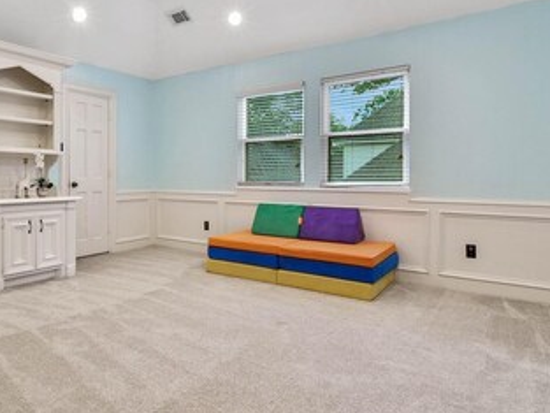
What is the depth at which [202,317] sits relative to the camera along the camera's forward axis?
335cm

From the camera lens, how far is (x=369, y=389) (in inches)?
97.5

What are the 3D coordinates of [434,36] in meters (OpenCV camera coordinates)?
(1.52, -1.72, 4.59)

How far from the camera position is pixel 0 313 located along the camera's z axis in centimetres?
308

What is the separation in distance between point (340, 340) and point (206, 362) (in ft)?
3.31

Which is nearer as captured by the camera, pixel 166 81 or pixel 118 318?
pixel 118 318

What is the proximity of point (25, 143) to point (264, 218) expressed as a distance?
2.98m

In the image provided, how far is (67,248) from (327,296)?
2.79 m

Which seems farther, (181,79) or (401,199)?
(181,79)

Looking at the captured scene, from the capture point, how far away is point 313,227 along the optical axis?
4863mm

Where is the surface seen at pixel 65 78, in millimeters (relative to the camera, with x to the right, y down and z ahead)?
(-2736, -1672, 4961)

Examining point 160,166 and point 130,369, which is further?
point 160,166

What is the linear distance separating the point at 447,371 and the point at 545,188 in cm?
230

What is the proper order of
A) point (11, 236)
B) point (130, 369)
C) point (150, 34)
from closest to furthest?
point (130, 369) < point (11, 236) < point (150, 34)

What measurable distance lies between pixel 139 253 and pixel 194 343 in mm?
3246

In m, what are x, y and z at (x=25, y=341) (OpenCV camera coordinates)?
(-1.71, 0.93, 2.61)

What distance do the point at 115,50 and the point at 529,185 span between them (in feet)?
15.8

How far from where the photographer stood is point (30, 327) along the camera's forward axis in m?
2.85

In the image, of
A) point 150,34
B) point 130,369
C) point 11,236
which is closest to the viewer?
point 130,369

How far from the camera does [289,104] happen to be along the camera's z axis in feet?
17.7

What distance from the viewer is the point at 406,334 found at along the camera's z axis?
333 centimetres

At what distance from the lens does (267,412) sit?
84.1 inches

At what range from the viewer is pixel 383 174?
4.93 metres
